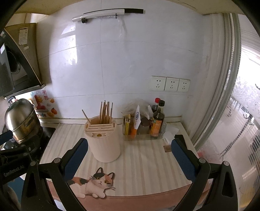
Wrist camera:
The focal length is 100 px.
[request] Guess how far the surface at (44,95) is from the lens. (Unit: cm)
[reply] 51.4
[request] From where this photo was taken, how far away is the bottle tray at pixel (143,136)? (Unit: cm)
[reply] 55.1
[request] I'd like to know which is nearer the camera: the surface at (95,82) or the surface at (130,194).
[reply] surface at (130,194)
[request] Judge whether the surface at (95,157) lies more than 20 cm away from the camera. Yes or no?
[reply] yes
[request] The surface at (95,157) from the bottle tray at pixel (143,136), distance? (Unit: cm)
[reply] 28.1
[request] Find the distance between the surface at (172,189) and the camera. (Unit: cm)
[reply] 31.7
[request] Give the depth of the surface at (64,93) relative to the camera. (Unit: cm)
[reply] 52.6
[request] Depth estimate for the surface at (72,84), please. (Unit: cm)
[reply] 49.8
